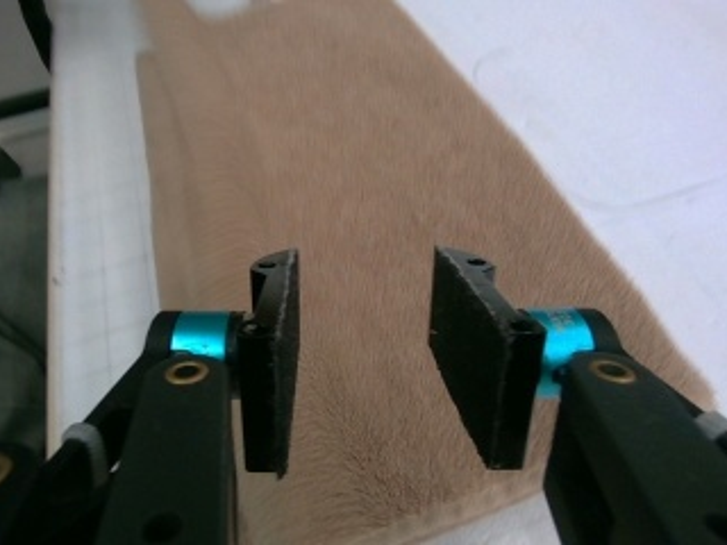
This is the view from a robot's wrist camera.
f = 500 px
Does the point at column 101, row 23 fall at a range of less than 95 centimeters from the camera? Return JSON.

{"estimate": true}

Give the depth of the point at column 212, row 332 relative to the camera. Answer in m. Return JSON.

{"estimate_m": 0.076}

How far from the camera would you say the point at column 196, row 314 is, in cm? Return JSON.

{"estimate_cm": 8.0}

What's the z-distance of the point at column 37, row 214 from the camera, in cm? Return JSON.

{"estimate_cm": 37.1}

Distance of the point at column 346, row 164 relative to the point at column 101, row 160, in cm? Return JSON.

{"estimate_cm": 15.7}

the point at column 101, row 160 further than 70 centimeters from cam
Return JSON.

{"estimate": false}

